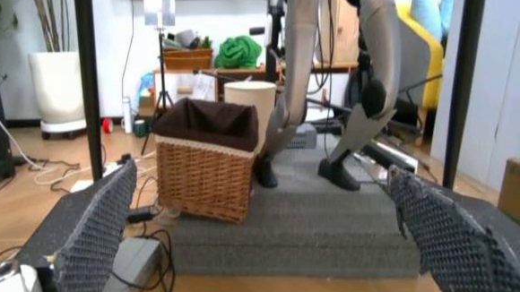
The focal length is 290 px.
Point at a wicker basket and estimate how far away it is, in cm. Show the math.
Pixel: (203, 178)
Opposite edges: (157, 172), (250, 187)
Apparent span = √((250 - 157)² + (187 - 172)²) = 94 px
Actual span ≈ 29.2 cm
Depth = focal length · actual span / apparent span = 290 · 29.2 / 94 = 90.1 cm
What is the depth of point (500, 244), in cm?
7.0
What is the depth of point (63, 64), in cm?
209.0
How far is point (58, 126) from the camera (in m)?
2.142
